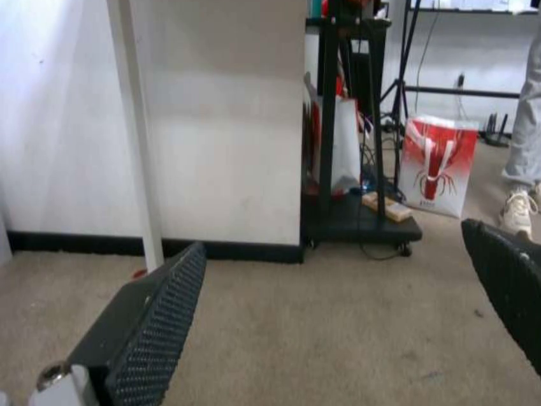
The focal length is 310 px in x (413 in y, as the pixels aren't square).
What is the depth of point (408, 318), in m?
0.819
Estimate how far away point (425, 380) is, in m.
0.658
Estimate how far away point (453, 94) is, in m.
2.624
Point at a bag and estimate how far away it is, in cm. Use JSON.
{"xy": [438, 145], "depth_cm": 131.5}
